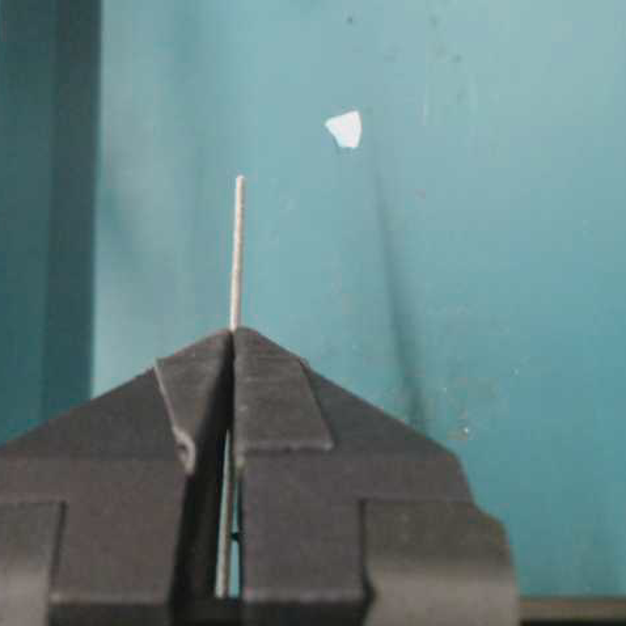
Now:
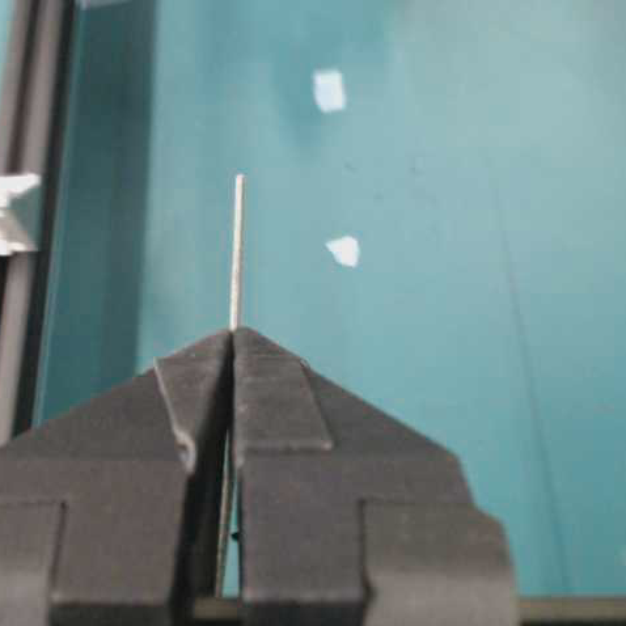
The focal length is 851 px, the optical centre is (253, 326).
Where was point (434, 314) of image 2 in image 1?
[462, 210]
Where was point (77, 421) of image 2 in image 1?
on the gripper
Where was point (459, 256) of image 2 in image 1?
[492, 133]
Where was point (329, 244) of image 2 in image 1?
[329, 123]
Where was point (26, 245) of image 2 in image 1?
out of view
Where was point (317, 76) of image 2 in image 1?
out of view
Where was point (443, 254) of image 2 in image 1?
[472, 132]
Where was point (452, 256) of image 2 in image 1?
[484, 133]
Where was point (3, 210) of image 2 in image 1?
out of view
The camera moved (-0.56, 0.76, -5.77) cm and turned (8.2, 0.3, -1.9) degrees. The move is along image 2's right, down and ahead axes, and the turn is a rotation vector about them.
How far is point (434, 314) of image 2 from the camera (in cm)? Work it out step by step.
Match in image 1: (462, 210)
Lens distortion: small
With the camera's turn undone = (462, 210) rotated by (-8.2, -0.3, 1.9) degrees = (457, 339)
Disparity in y = 339 - 314 = 25 px
Pixels from centre = 339 - 326 = 13 px
Depth = (focal length * move down - pixels from centre * move ahead) / disparity = (851 * 0.76 - 13 * (-5.77)) / 25 = (646.76 - (-75.01)) / 25 = 721.77 / 25 = 28.9 cm
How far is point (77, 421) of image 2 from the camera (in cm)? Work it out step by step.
Match in image 1: it moves with the camera, so can't triangulate
Estimated depth ≈ 9.4 cm
